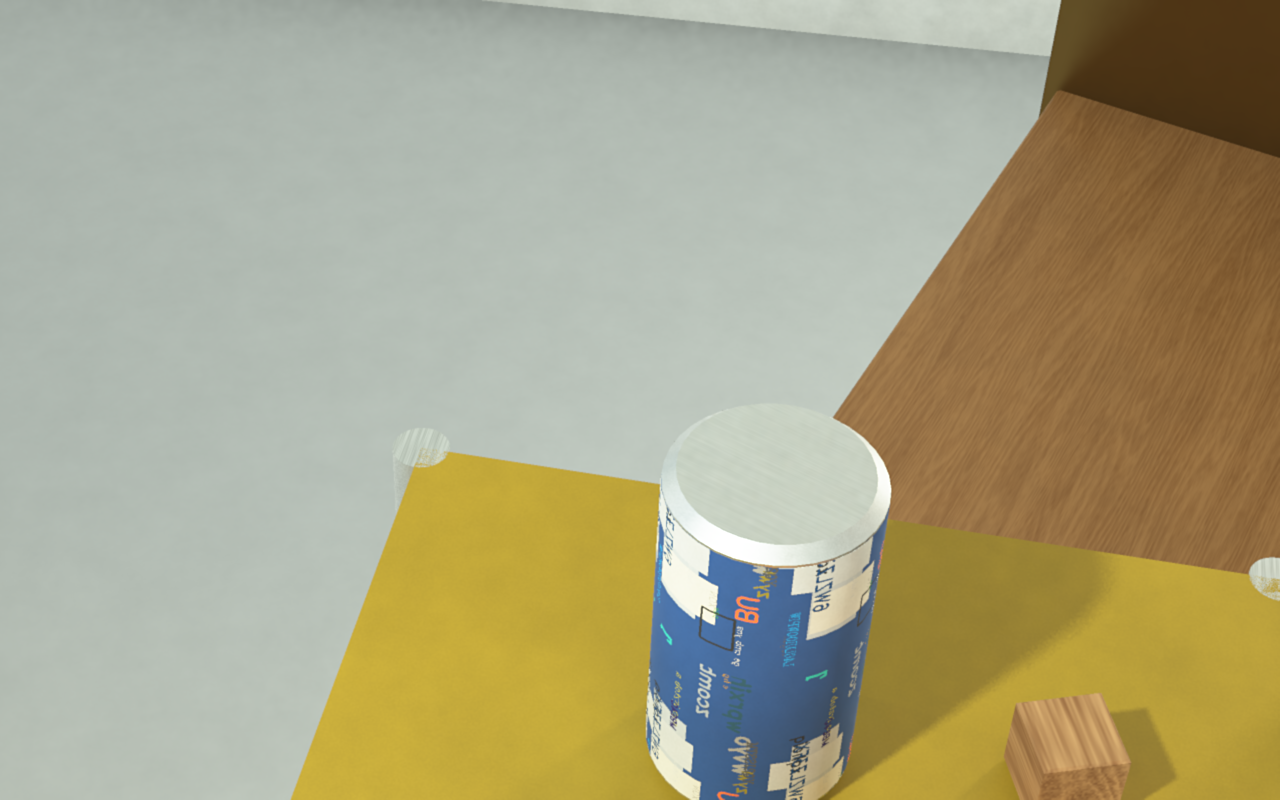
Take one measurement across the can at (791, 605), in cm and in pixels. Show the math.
True size ~ 6.4 cm
Endpoints: (653, 597), (872, 610)
Size in the image = sqrt((872 - 653)**2 + (610 - 597)**2) = 219 px
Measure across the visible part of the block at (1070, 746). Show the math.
True size ~ 3.8 cm
Endpoints: (1006, 746), (1123, 746)
Size in the image = 1123 - 1006 = 117 px
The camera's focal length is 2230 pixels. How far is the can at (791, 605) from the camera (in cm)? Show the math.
Distance from the camera = focal length * true size / size in the image = 2230 * 6.4 / 219 = 65.2 cm
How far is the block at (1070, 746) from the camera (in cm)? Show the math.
Distance from the camera = focal length * true size / size in the image = 2230 * 3.8 / 117 = 72.4 cm
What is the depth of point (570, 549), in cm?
77.9
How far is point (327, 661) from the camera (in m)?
2.45
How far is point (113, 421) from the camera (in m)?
2.72
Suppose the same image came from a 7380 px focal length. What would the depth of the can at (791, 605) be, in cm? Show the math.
Distance from the camera = focal length * true size / size in the image = 7380 * 6.4 / 219 = 215.7 cm
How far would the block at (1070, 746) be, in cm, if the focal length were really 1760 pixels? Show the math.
Distance from the camera = focal length * true size / size in the image = 1760 * 3.8 / 117 = 57.2 cm
